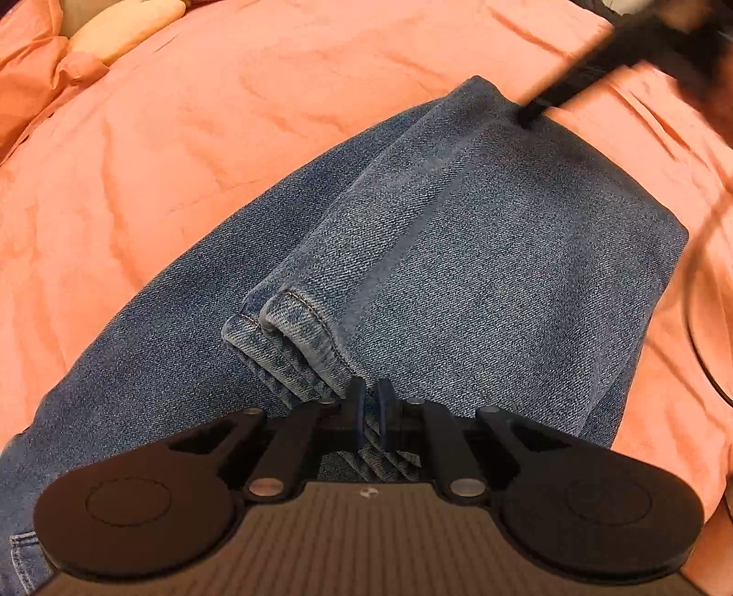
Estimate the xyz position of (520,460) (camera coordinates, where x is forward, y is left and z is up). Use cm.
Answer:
(6.6, -3.5, -3.5)

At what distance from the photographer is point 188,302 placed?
155 mm

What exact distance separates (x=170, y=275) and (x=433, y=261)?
137mm

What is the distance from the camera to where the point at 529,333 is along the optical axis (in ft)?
0.506

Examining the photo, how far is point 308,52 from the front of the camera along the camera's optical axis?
0.844 ft

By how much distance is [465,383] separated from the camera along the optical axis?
147 millimetres

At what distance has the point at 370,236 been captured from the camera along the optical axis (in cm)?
15.4

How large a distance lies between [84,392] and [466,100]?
0.982 ft

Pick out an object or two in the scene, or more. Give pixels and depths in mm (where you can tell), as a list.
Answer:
- yellow cushion (123, 27)
- thin dark cable (697, 355)
- leg hems (293, 321): 134 mm

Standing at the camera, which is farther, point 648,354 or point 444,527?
point 648,354

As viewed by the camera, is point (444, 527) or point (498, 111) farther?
point (498, 111)

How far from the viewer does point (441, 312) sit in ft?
0.511

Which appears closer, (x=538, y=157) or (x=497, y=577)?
(x=497, y=577)

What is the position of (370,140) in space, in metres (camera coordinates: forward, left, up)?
(0.185, -0.001, 0.100)

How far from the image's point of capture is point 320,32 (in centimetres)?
27.7

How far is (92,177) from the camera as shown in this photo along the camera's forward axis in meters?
0.206

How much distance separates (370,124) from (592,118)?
22.7 cm

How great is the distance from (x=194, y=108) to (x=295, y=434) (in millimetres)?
287
